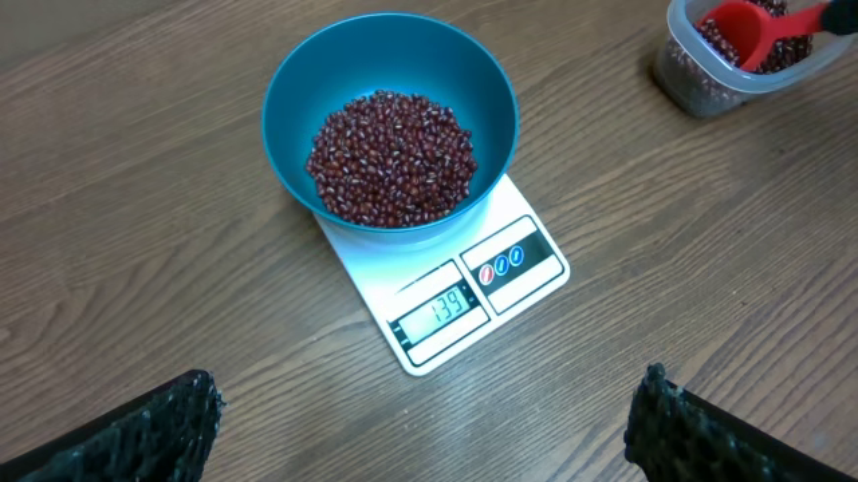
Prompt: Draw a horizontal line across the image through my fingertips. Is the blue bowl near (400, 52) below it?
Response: nope

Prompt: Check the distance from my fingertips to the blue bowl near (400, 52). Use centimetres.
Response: 30.0

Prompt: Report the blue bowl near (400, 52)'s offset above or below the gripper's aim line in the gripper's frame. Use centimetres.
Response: 5.6 up

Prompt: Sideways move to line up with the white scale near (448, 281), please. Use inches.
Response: 0.5 right

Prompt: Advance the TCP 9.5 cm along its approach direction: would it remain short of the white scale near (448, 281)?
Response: yep

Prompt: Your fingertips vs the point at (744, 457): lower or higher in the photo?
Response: higher

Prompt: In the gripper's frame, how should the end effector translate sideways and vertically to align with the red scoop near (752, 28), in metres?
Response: 0.267 right, 0.074 up

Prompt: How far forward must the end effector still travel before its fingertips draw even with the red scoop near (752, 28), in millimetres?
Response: 331

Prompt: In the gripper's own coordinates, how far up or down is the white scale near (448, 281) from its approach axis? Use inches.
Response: 4.0 down

